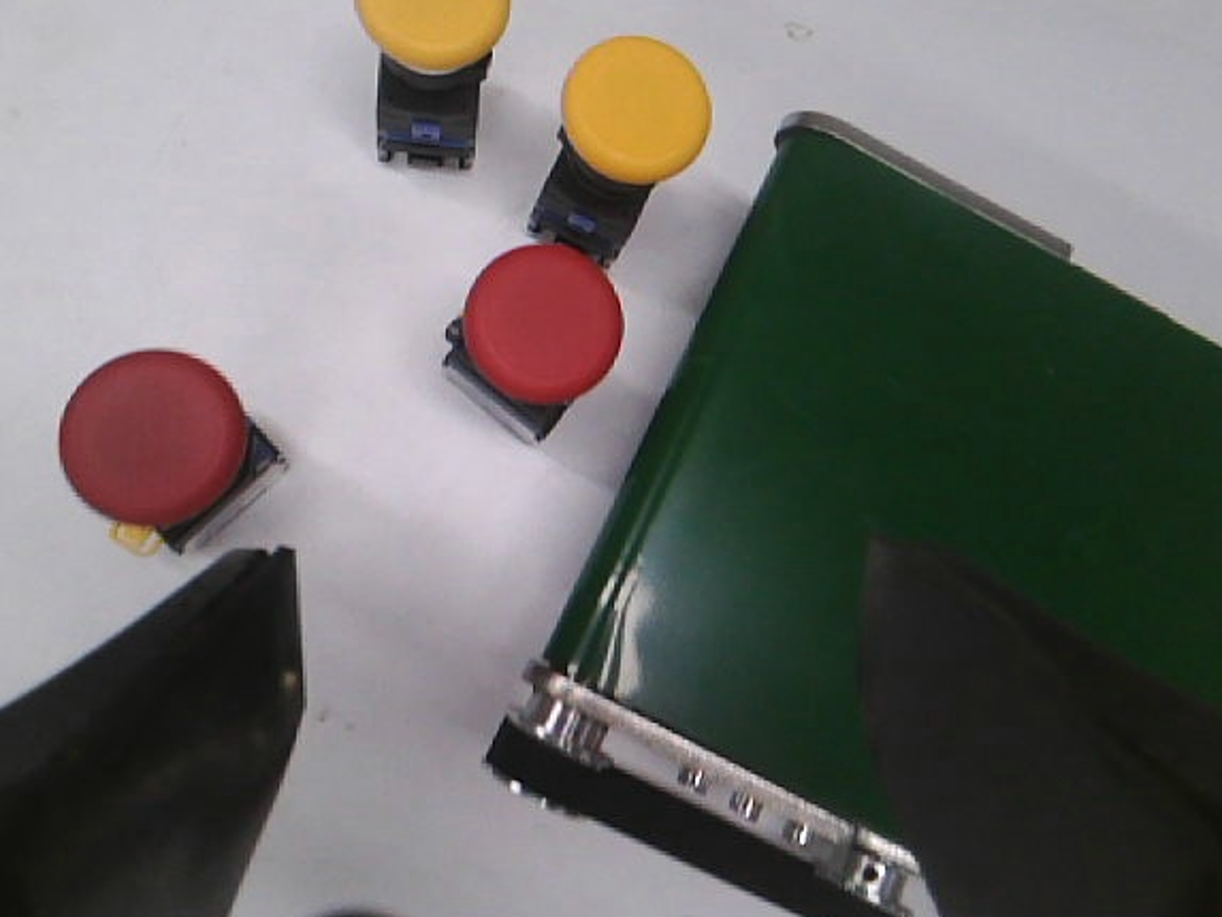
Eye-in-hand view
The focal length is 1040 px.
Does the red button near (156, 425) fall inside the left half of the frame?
yes

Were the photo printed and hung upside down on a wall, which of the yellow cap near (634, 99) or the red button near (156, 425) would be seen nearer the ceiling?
the red button

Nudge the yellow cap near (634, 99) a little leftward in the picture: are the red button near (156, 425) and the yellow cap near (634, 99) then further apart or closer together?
closer together

